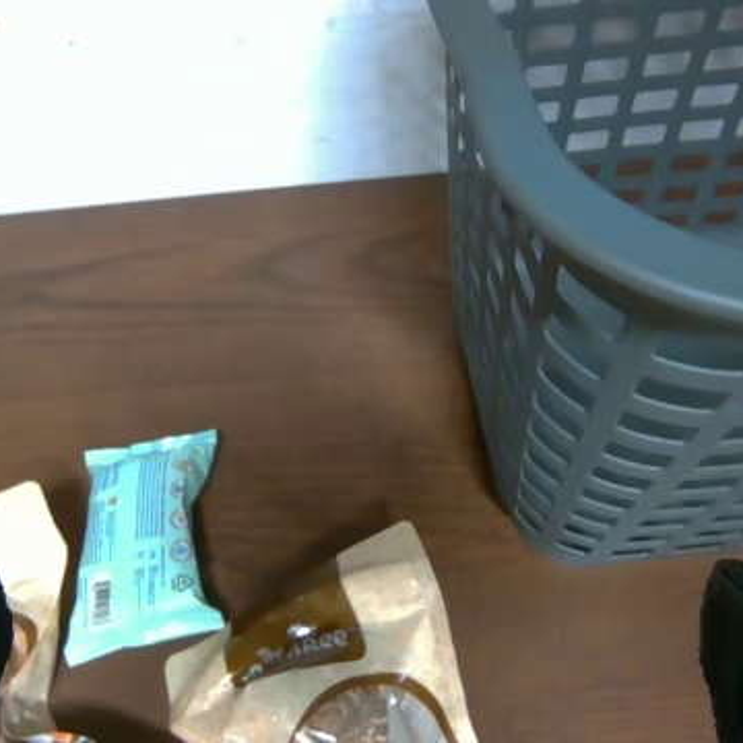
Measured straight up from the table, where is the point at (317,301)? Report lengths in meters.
0.000

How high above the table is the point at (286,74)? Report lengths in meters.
0.106

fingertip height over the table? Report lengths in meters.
0.287

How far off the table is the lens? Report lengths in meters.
0.383

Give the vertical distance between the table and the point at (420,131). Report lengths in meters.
0.044

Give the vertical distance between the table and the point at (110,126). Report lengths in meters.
0.077

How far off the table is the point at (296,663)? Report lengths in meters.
0.045

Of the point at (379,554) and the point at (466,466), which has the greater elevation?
point at (379,554)

